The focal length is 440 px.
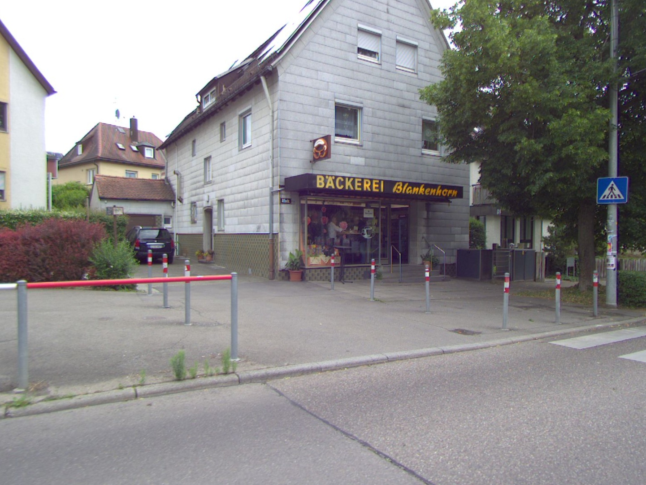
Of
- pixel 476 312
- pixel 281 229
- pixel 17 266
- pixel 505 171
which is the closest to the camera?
pixel 476 312

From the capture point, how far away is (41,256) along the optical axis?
9975 mm

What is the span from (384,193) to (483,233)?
448 inches

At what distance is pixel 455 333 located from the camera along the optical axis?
709 centimetres

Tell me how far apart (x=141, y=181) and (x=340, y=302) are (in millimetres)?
17935

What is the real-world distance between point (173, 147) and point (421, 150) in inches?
533

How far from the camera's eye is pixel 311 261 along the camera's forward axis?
13838 mm

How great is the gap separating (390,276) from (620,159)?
7352 millimetres

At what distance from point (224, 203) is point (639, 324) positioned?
13.4m

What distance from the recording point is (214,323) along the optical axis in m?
6.88

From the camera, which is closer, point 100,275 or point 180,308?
point 180,308

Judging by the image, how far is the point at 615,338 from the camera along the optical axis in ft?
24.4

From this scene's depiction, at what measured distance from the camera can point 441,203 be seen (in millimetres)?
17548

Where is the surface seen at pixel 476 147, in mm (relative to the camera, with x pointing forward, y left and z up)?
(12050, -4126, 2464)

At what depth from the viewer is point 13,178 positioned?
18.5 meters

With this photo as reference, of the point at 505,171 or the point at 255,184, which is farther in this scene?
the point at 255,184

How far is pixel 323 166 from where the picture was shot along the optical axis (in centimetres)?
1447

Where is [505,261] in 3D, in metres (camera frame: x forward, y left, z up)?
(18.19, -7.39, -0.73)

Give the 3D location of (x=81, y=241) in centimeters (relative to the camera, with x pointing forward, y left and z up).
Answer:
(1024, 571, 3)

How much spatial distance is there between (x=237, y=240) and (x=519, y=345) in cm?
1153

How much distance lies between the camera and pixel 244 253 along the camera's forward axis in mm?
15655

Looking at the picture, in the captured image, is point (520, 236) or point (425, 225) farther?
point (520, 236)

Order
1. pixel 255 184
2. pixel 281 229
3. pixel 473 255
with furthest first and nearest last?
pixel 473 255 → pixel 255 184 → pixel 281 229
